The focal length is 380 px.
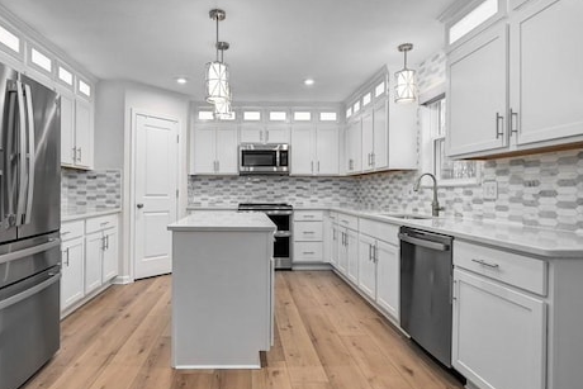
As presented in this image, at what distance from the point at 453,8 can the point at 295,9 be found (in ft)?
3.59

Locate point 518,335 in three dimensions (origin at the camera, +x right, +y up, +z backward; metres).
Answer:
(0.97, -0.61, -1.79)

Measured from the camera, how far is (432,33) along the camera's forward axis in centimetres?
336

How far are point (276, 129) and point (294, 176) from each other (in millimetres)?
757

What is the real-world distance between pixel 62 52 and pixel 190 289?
2805 mm

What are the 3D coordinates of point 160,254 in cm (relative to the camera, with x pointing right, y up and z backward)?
(-172, -77, -484)

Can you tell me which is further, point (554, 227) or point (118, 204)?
point (118, 204)

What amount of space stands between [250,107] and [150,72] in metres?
1.71

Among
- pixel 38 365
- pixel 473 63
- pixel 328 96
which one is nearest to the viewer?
pixel 38 365

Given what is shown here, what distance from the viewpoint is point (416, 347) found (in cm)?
285

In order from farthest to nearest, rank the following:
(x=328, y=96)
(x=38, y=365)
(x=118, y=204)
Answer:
(x=328, y=96), (x=118, y=204), (x=38, y=365)

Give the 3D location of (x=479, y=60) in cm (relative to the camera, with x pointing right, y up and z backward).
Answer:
(115, 84, -253)

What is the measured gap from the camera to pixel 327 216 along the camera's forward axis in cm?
544

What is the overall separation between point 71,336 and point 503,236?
2945mm

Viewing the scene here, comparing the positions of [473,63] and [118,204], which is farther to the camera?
[118,204]

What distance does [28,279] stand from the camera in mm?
1993

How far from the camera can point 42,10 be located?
2662mm

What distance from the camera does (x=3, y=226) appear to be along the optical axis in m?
1.75

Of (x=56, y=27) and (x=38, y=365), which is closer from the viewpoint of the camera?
(x=38, y=365)

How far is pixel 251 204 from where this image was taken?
5590 mm

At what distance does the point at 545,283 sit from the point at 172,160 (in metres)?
4.33

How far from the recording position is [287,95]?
17.5ft

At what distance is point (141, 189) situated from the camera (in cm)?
459
